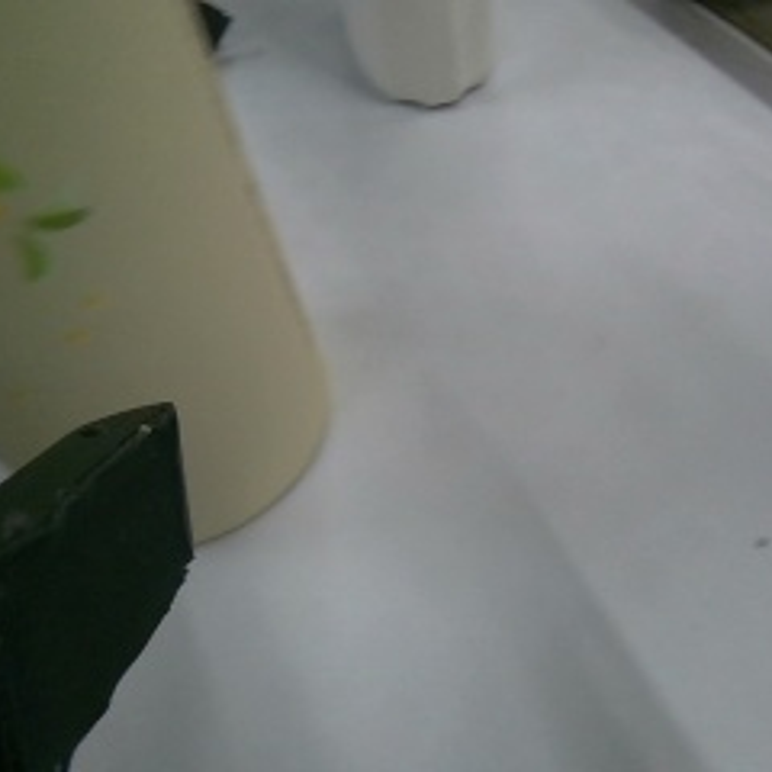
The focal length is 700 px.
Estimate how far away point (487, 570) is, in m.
0.171
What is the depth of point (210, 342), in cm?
13.4
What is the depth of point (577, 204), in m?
0.238
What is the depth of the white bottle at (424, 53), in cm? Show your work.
Real span ≈ 5.3 cm
Edge pixels: (355, 53), (493, 53)
Apparent span = 493 − 355 = 138 px
Distance = focal length × real span ÷ apparent span = 700 × 5.3 ÷ 138 = 26.9 cm
